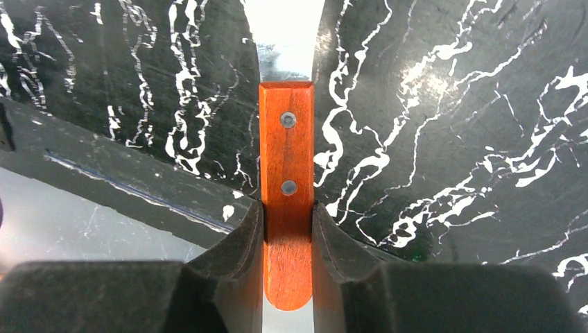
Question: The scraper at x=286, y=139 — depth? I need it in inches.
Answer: It's about 5.0 in away.

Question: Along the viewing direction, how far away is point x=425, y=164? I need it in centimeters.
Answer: Looks like 25.5 cm.

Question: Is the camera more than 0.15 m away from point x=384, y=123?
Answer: Yes.

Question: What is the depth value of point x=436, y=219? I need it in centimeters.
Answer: 28.6 cm, roughly.

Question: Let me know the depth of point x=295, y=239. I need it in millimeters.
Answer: Approximately 141 mm.

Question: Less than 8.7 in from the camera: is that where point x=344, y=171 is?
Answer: No.

